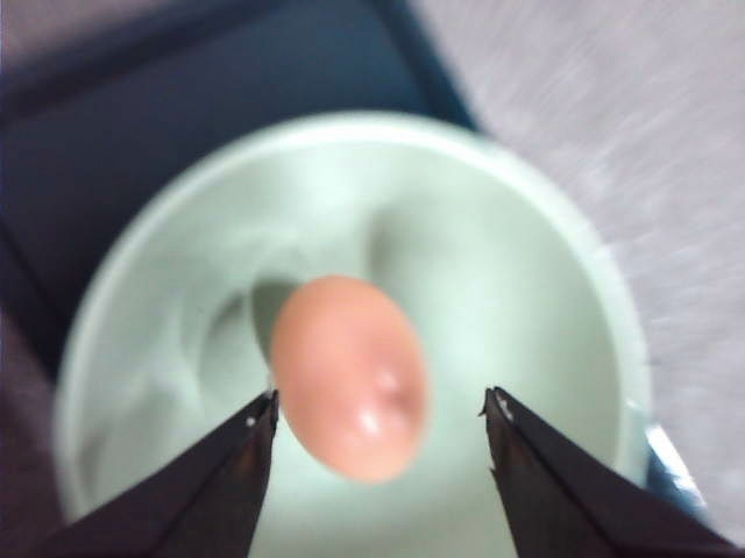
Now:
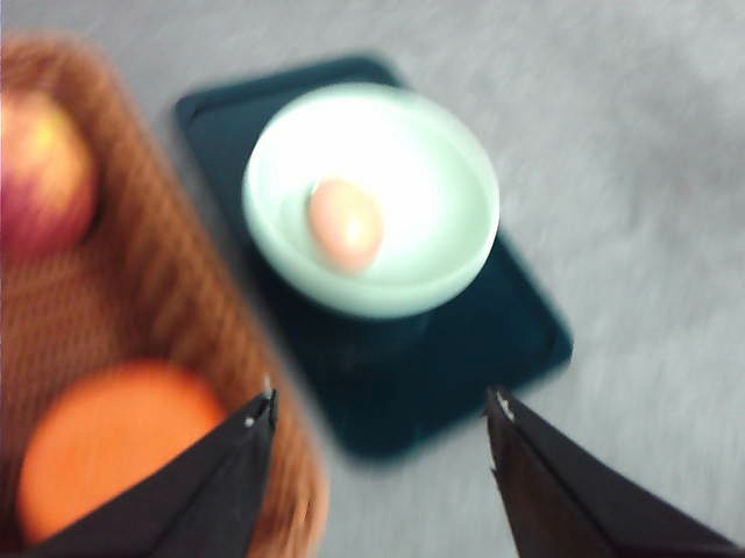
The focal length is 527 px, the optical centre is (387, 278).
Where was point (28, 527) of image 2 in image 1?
out of view
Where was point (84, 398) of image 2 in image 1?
out of view
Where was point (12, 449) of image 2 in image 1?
out of view
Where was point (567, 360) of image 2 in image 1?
out of view
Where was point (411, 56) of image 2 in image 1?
out of view
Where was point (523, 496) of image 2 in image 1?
on the gripper
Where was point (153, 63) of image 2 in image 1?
out of view
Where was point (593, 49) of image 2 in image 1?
out of view
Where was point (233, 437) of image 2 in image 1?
on the gripper
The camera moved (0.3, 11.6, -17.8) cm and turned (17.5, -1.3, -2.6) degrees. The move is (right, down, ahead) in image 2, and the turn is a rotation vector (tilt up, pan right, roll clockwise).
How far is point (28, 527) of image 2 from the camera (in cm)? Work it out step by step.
Match in image 1: out of view, so can't triangulate
Depth by eye ~ 20.5 cm
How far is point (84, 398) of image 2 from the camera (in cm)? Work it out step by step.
Match in image 1: out of view, so can't triangulate
Depth by eye ~ 20.7 cm
